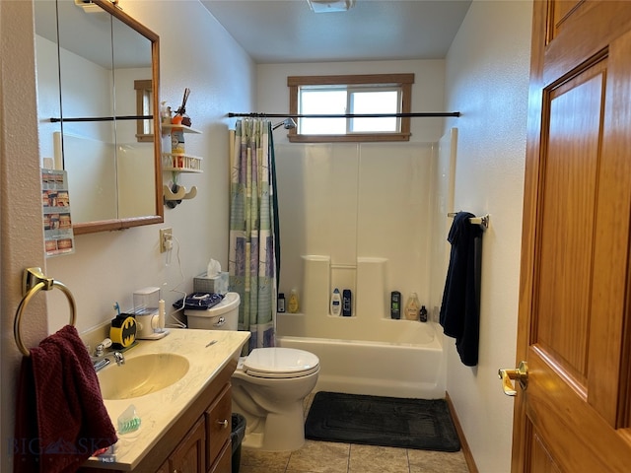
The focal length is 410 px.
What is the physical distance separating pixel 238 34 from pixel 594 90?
2.67m

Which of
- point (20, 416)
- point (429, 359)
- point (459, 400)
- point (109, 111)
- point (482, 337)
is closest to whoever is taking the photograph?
point (20, 416)

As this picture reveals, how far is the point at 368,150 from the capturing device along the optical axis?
3434 millimetres

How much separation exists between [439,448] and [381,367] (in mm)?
708

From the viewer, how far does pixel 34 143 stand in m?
0.73

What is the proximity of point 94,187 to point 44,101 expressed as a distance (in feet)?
1.07

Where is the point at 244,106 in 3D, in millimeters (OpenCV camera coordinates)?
(-561, -1017, 3229)

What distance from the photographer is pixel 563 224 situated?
858 mm

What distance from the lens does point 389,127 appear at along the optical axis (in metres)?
3.55

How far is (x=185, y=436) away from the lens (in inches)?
49.6

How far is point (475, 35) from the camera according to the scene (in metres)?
2.30

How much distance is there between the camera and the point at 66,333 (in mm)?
812

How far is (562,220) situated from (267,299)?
7.31 ft

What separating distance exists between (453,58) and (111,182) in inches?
99.4

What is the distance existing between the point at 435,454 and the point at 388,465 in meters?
0.30

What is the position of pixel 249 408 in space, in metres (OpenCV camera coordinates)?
(-0.39, 1.01, 2.42)

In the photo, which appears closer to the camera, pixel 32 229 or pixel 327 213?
pixel 32 229

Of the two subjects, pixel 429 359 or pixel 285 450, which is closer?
pixel 285 450

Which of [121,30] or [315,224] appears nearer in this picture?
[121,30]

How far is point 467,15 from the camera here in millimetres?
2492

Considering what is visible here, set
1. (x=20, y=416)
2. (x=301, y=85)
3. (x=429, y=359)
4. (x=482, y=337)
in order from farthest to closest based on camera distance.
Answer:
(x=301, y=85)
(x=429, y=359)
(x=482, y=337)
(x=20, y=416)

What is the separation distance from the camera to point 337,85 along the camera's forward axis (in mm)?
3535

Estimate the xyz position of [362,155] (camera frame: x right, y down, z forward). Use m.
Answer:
(0.39, -0.68, 3.44)
